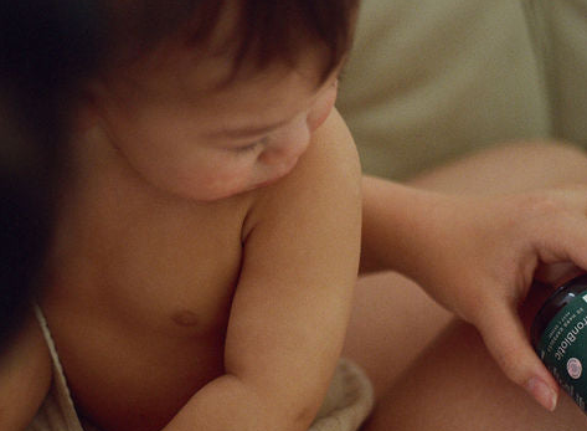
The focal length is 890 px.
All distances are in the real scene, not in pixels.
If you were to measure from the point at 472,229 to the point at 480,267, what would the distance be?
4cm

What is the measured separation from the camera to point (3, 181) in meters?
0.28

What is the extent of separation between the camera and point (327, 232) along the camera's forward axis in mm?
605

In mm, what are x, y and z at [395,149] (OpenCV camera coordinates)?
(116, -74, 1039)

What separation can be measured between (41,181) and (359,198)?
36cm

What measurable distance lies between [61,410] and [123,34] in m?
0.31

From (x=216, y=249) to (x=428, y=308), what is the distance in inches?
13.7

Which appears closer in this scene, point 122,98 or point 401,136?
point 122,98

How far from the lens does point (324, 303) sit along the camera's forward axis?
1.96 feet

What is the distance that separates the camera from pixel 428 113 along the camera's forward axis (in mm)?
1027

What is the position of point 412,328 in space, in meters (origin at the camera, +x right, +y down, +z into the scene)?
(0.12, 0.11, 0.89)

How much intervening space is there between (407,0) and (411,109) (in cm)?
12

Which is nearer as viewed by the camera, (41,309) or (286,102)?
(286,102)

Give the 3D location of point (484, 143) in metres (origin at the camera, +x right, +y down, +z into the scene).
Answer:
(0.22, -0.08, 1.07)

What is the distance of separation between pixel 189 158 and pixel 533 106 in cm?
66

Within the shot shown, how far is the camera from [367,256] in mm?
791

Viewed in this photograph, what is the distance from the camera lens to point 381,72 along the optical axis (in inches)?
38.8

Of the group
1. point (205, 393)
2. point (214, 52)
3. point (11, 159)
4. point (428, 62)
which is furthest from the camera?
point (428, 62)

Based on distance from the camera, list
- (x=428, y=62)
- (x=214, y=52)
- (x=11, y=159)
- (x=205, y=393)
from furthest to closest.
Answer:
(x=428, y=62), (x=205, y=393), (x=214, y=52), (x=11, y=159)

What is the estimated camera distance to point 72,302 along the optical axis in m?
0.63

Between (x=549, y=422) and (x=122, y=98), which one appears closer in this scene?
(x=122, y=98)

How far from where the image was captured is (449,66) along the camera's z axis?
1.02 meters

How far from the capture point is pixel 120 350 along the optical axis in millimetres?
639
